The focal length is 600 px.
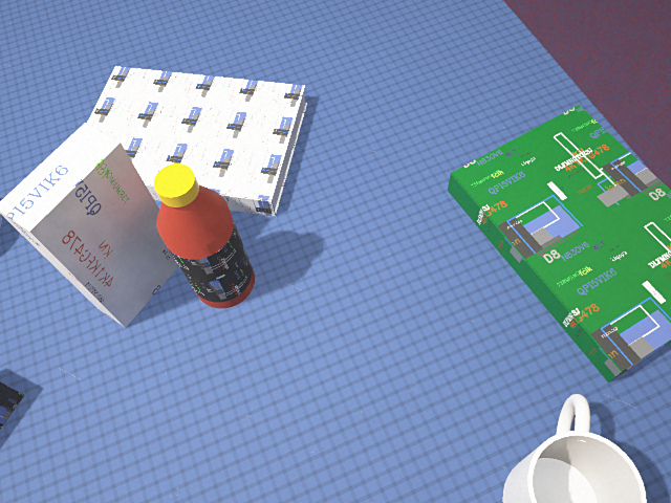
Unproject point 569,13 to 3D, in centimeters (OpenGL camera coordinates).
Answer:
(68.9, 70.1, -175.3)

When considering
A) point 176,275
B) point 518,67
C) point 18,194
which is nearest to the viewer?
point 18,194

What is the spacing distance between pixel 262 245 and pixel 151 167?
0.472 ft

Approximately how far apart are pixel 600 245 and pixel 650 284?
5.2 centimetres

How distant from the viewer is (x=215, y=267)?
19.45 inches

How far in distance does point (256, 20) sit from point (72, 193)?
424 mm

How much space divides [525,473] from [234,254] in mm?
278

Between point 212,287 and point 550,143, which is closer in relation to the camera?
point 212,287

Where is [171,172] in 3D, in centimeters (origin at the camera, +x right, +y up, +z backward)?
(-12.0, 5.8, -43.5)

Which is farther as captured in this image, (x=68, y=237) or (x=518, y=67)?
(x=518, y=67)

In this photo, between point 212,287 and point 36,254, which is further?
point 36,254

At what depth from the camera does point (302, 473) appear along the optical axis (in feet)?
1.597

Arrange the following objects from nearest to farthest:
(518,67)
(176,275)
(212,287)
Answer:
(212,287) < (176,275) < (518,67)

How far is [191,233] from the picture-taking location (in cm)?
45.3

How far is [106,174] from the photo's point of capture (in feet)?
1.444

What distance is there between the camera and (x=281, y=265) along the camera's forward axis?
58.1cm

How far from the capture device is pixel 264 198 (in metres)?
0.586

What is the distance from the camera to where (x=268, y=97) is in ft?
2.134

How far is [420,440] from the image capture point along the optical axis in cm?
49.3

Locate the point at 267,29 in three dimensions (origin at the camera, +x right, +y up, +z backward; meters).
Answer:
(-0.084, 0.276, -0.743)

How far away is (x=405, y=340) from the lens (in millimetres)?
536

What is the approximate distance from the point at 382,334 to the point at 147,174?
0.949 ft

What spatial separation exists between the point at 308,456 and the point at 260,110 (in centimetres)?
35.9
